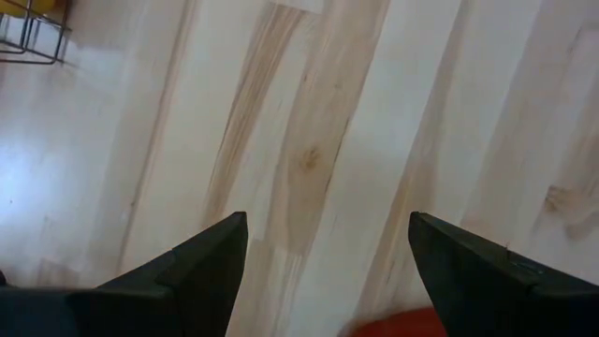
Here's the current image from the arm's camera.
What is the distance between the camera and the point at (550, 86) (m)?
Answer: Roughly 0.189 metres.
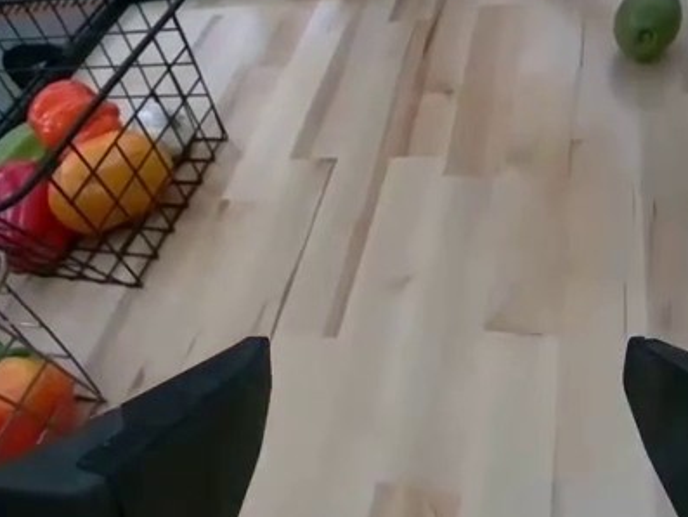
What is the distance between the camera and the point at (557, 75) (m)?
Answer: Roughly 0.428 metres.
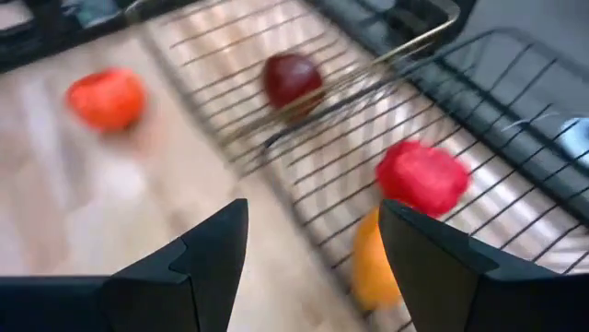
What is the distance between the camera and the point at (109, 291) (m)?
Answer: Roughly 0.036 metres.
